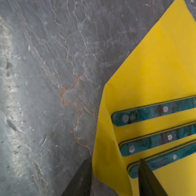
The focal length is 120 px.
The knife at pixel (180, 154) sideways from the fingers: how far? Give it in cm. Return JSON. Use signs: + is right.
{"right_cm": 7.8}
how much further forward from the gripper tips to the knife at pixel (180, 154)
Give it in cm. Return JSON.
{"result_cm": 3.9}
I need to point straight at the paper napkin at pixel (166, 66). How much left/right, how much up/down? Give it in cm. Return JSON. Positive means right and down.
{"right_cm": 5.8, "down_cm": -5.7}
